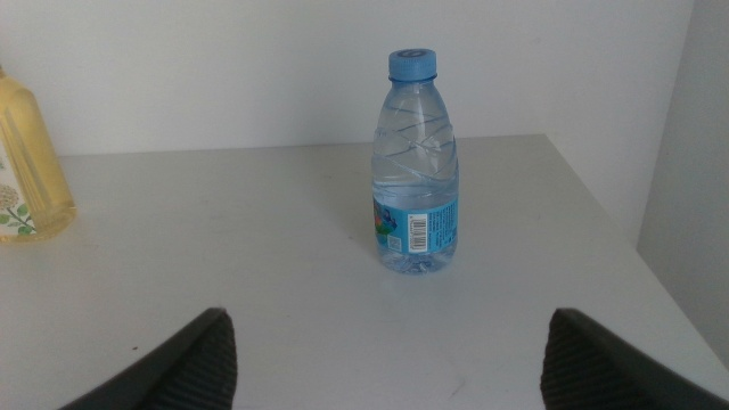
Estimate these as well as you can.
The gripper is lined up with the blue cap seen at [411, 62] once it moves 2.2 centimetres to the right and 4.2 centimetres up.
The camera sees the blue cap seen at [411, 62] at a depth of 32.4 centimetres.
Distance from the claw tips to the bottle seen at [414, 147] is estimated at 24.6 centimetres.
